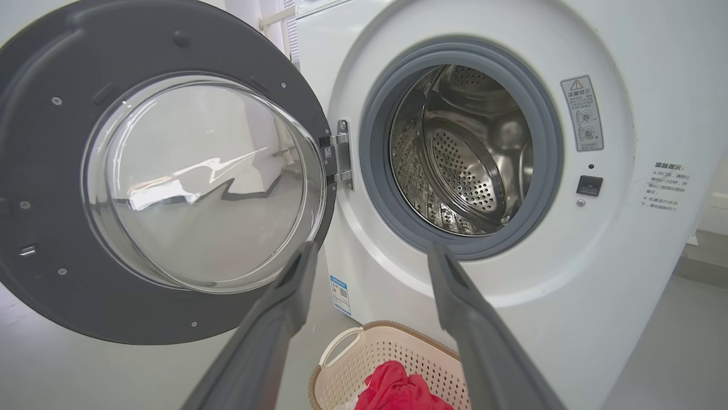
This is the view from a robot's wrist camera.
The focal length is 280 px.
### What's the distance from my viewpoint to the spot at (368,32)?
42.8 cm.

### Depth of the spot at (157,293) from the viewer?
35.7 cm.

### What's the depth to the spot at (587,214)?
32.9 cm.

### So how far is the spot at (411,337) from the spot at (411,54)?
50.4 cm.

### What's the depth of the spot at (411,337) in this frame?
56.3 cm.

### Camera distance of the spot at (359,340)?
57.2 cm.

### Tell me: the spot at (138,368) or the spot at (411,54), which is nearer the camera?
The spot at (411,54).

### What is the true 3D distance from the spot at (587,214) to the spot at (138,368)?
98.0 cm.

